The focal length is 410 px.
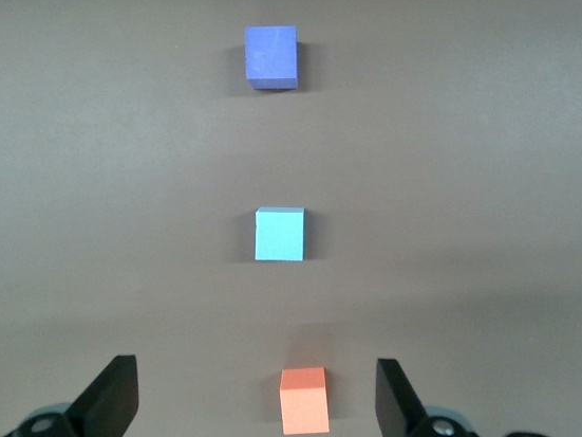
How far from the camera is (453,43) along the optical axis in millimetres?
529

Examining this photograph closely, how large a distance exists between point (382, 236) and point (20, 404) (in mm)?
594

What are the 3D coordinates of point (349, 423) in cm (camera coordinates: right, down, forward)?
(8.5, 30.0, 59.4)

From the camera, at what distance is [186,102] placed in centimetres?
54.8

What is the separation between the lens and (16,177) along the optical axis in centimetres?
56.7

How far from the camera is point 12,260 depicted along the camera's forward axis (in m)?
0.582

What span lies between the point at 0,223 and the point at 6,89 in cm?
18.8

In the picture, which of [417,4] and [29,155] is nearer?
[417,4]

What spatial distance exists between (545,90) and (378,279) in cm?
33.1

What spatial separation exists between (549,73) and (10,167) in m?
0.741

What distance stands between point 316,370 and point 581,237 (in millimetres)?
406

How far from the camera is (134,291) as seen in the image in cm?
58.1

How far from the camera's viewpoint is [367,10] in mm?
528

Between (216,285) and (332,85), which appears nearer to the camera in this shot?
(332,85)

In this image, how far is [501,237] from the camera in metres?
0.555

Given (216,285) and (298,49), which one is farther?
(216,285)

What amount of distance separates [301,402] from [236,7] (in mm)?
524

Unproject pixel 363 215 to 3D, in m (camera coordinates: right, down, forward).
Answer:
(0.099, -0.004, 0.558)

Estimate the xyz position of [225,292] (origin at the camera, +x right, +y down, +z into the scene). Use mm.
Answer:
(-92, 105, 577)

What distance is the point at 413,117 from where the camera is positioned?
541mm

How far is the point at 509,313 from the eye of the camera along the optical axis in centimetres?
56.7
